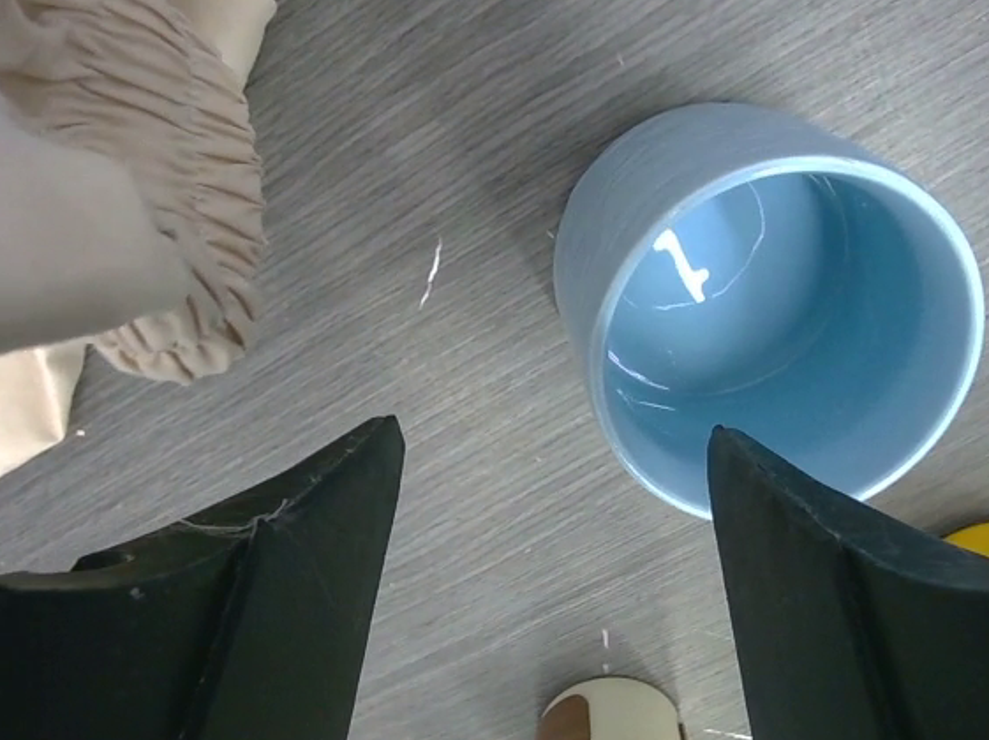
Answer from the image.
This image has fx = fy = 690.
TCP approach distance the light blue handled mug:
8.5 cm
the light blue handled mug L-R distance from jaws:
right 6.9 cm
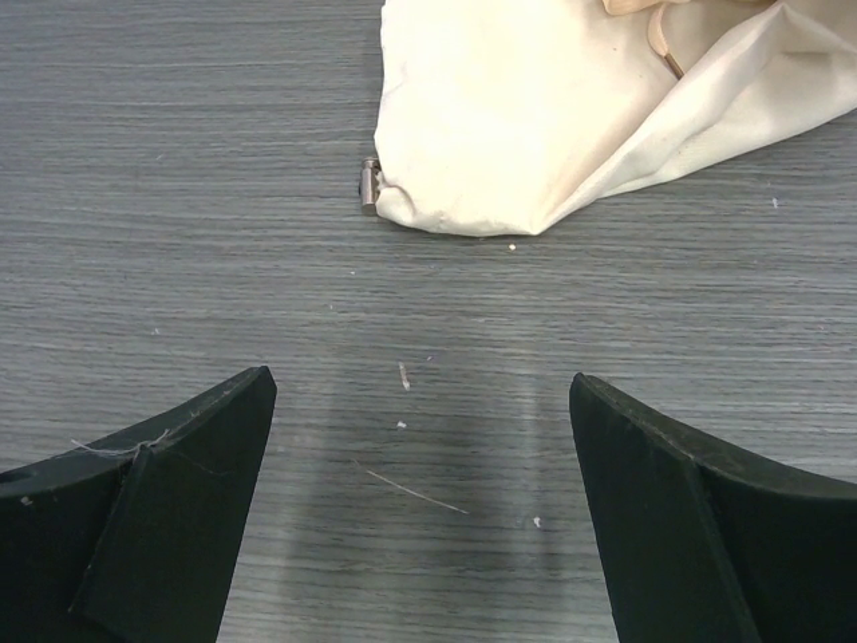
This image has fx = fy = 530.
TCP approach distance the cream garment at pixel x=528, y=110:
11.3 cm
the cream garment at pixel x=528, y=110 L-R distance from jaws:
right 4.1 cm
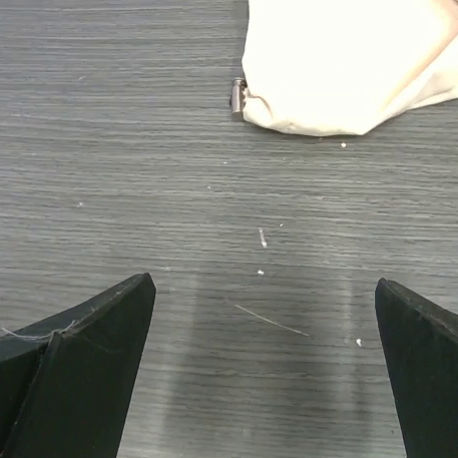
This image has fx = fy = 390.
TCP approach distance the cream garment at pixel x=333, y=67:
11.4 cm
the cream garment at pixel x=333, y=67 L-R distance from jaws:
right 3.4 cm
